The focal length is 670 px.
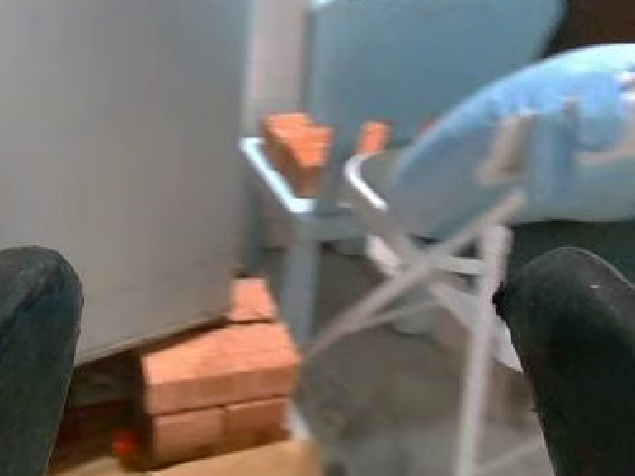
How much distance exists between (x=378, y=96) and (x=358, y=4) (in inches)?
5.26

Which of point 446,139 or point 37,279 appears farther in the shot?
point 446,139

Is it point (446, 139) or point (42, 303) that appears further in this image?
point (446, 139)

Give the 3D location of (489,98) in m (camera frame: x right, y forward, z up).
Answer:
(0.152, 0.625, 0.126)

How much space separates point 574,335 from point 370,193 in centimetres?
79.9

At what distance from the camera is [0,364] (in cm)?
6.8

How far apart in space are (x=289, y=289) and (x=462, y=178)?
0.483 meters

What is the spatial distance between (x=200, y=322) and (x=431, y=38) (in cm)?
48.3

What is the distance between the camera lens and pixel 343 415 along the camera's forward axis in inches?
42.30

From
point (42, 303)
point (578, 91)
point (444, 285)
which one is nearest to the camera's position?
point (42, 303)

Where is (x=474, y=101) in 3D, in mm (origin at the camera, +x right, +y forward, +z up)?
(143, 645, 127)

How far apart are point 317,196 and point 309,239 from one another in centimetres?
7.0

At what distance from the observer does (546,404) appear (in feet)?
0.324

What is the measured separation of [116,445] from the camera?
959 millimetres

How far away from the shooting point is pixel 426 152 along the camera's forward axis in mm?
698

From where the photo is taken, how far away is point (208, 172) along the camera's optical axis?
798 millimetres

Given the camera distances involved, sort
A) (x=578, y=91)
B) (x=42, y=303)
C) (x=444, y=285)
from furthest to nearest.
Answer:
(x=444, y=285)
(x=578, y=91)
(x=42, y=303)

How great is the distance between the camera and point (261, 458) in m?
0.907

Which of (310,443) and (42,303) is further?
(310,443)

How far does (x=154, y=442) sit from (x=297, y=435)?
235 millimetres

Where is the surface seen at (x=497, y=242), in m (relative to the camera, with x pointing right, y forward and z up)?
(0.174, 0.681, -0.005)

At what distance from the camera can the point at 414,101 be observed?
37.41 inches

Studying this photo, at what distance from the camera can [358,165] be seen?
0.926 m
